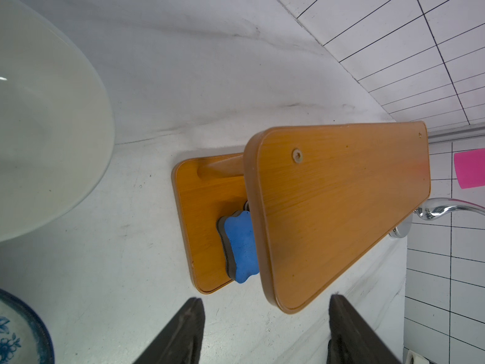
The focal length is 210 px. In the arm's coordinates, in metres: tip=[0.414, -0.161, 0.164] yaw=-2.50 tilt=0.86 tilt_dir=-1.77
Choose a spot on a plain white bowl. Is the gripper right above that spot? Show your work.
Plain white bowl: at (35, 122)
Where the gripper would land: (165, 248)
Error right in the image ≈ -0.091 m
Error up in the image ≈ 0.097 m
Image right, in the arm's axes = (cos(yaw), sin(yaw)) = (cos(-2.50), sin(-2.50)) = (-0.801, -0.598)
Image up, in the arm's axes = (-sin(yaw), cos(yaw)) = (0.598, -0.801)
Move = error right × image right + error up × image up = -0.091 × (-0.801, -0.598) + 0.097 × (0.598, -0.801) = (0.131, -0.023) m
Goal = tip + move = (0.414, -0.161) + (0.131, -0.023) = (0.545, -0.184) m
Distance to move = √(0.131² + (-0.023)²) = 0.133 m
Lined up (within 0.02 m)? 0.133 ≥ 0.02, so no
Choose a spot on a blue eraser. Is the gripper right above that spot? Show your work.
Blue eraser: at (235, 227)
Where the gripper would land: (165, 248)
Error right in the image ≈ 0.061 m
Error up in the image ≈ 0.018 m
Image right, in the arm's axes = (cos(yaw), sin(yaw)) = (cos(-2.50), sin(-2.50)) = (-0.801, -0.598)
Image up, in the arm's axes = (-sin(yaw), cos(yaw)) = (0.598, -0.801)
Move = error right × image right + error up × image up = 0.061 × (-0.801, -0.598) + 0.018 × (0.598, -0.801) = (-0.038, -0.051) m
Goal = tip + move = (0.414, -0.161) + (-0.038, -0.051) = (0.376, -0.212) m
Distance to move = √((-0.038)² + (-0.051)²) = 0.064 m
Lined up (within 0.02 m)? 0.064 ≥ 0.02, so no
